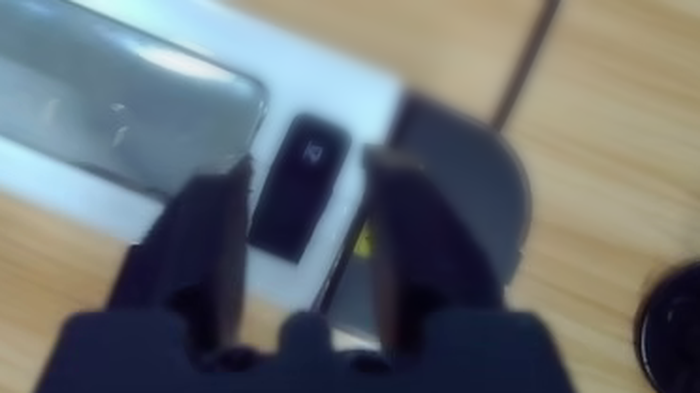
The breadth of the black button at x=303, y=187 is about 2.1 cm.
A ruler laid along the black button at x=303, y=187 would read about 4.6 cm.
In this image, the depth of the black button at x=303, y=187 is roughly 17.9 cm.
